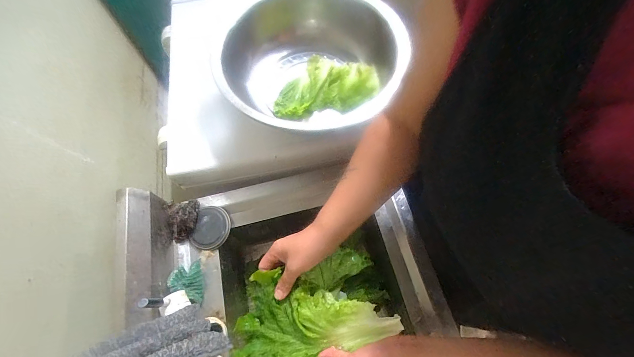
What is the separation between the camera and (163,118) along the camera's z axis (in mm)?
979

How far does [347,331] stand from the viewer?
419mm

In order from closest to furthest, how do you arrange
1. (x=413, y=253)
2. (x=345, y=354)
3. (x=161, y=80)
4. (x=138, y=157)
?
(x=345, y=354), (x=413, y=253), (x=138, y=157), (x=161, y=80)

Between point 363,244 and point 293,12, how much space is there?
0.537 metres

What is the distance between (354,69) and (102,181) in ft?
1.918

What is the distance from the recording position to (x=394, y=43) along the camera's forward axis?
662 mm

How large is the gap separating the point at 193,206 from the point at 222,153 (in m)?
0.121

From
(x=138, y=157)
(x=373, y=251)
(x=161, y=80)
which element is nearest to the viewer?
(x=373, y=251)

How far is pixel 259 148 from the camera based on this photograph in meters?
0.602

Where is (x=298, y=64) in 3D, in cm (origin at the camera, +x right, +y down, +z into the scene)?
(-4.3, -27.1, 68.3)

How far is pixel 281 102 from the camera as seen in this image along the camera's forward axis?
598 millimetres

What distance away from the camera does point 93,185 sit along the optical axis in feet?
1.924

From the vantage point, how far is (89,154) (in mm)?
582

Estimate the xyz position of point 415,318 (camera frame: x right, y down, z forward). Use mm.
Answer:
(175, 248, 508)

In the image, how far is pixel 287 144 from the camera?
0.595 metres

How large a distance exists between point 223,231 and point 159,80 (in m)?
0.712

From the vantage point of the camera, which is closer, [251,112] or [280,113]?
[251,112]

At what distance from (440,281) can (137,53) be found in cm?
102.1

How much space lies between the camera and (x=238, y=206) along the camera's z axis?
598 mm

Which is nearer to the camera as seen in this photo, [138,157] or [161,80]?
[138,157]

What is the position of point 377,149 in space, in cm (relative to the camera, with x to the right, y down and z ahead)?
(8.6, -4.2, 41.2)

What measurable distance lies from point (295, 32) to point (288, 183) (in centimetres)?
34.1

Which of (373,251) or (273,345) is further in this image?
(373,251)
